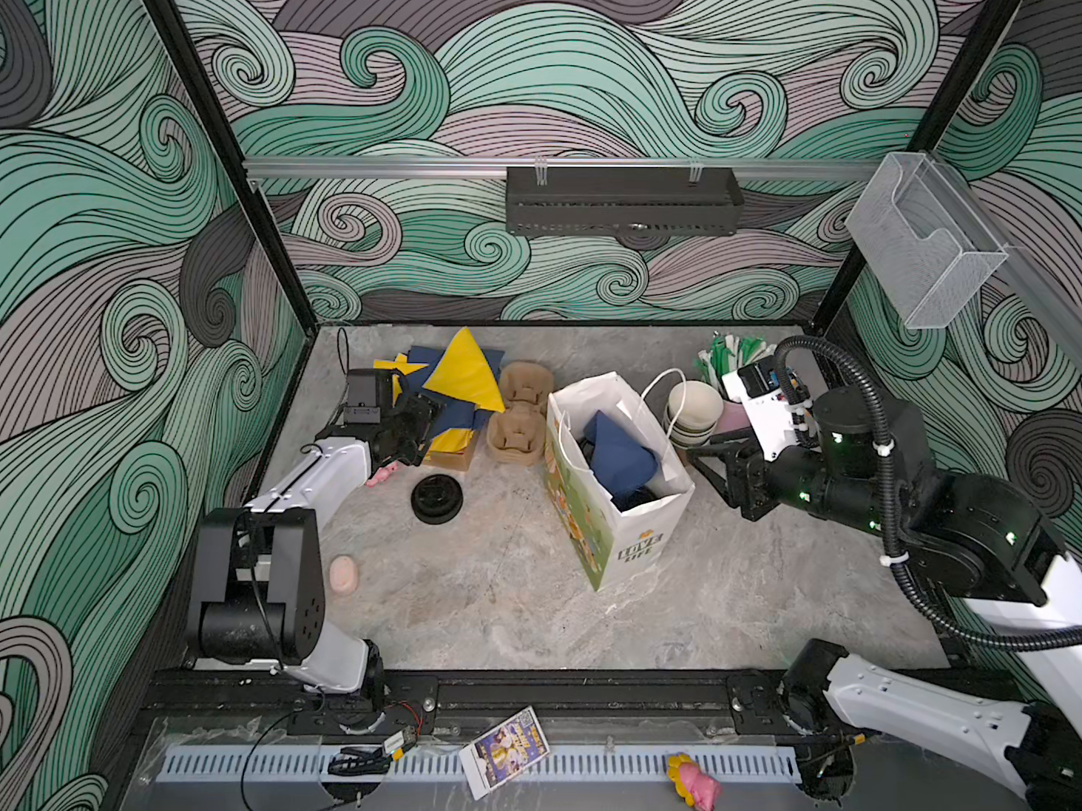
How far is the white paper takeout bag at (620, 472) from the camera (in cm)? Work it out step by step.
Opposite edges: (612, 371), (627, 574)
True size: about 29.7 cm
Size in pixels = sqrt((627 - 612)^2 + (574 - 371)^2) = 204 px
Focal length: about 540 px
Distance from the camera = focal length * true size / size in pixels = 540 * 29.7 / 204 = 78.6 cm
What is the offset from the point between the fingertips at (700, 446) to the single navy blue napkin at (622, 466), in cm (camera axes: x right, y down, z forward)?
-6.2, 5.3, 16.9
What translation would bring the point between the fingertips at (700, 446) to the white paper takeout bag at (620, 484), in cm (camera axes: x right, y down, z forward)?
-6.6, 7.7, 15.5
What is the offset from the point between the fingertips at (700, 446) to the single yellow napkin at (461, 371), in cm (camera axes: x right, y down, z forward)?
-33.5, -8.1, 45.4
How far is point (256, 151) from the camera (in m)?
0.958
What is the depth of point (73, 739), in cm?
64.4
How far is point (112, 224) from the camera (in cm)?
71.1
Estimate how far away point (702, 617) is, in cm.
82.8
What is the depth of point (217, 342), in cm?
93.2
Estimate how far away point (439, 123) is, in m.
0.925
